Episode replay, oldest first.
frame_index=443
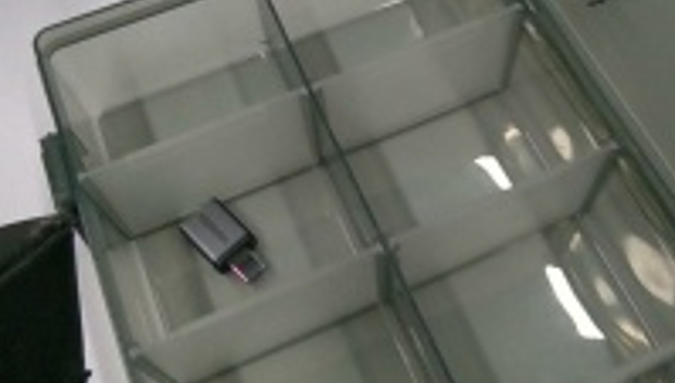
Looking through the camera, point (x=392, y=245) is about 17.4 centimeters away.
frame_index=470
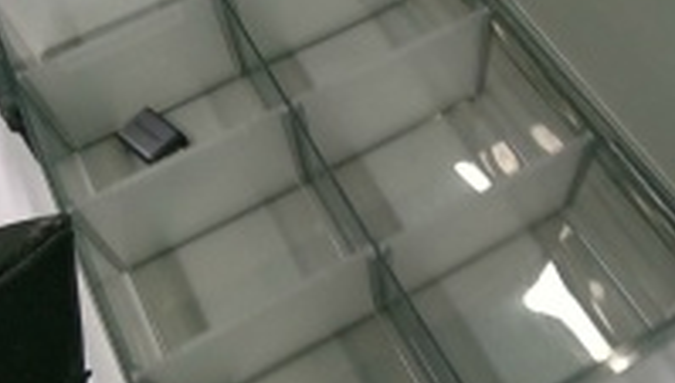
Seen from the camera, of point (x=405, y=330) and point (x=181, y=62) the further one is point (x=181, y=62).
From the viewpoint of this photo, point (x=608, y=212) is 20.6 centimeters away.
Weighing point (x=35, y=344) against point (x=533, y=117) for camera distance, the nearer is point (x=35, y=344).
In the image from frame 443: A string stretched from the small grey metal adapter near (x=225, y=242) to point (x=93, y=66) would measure 6.5 centimeters.
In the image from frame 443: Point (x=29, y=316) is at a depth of 7.8 centimeters.
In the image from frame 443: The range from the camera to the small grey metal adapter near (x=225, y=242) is 21.3 centimeters.
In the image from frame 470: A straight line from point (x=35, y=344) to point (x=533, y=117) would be 18.5 centimeters long.
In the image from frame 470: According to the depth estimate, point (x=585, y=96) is 19.8 centimeters from the camera.
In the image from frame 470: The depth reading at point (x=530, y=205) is 20.3 centimeters.
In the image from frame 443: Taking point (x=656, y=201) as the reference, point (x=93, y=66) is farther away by 3.6 centimeters.
